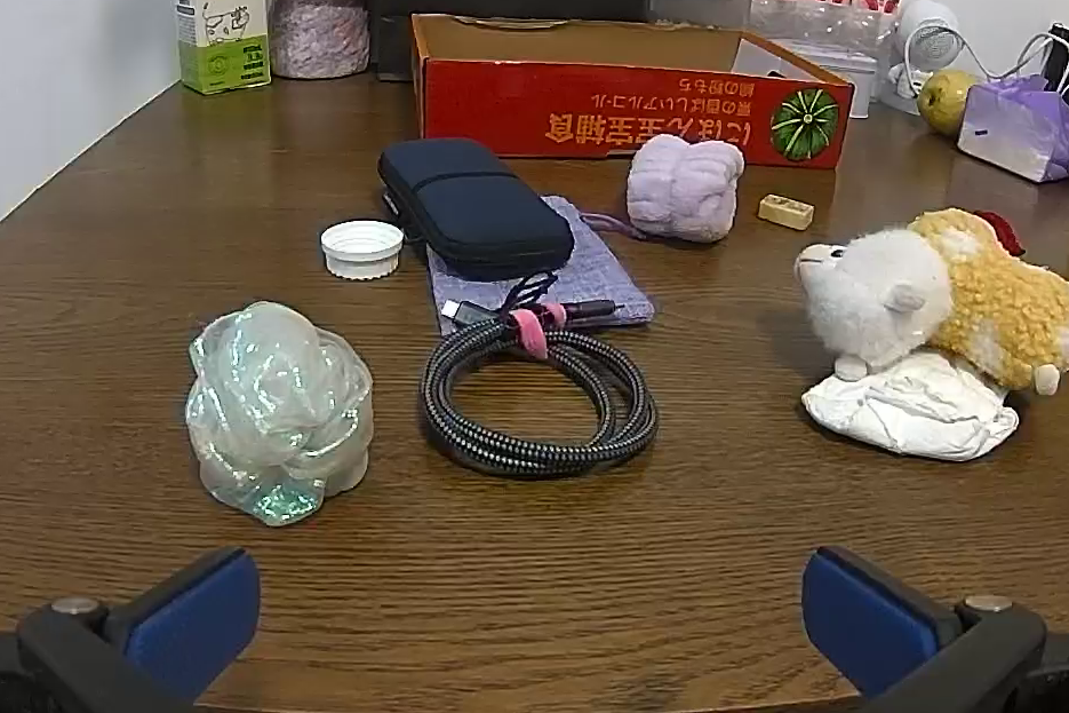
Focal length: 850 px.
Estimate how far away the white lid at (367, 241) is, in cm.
42.0
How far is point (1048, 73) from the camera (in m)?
0.870
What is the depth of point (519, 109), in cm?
57.2
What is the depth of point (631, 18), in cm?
77.6
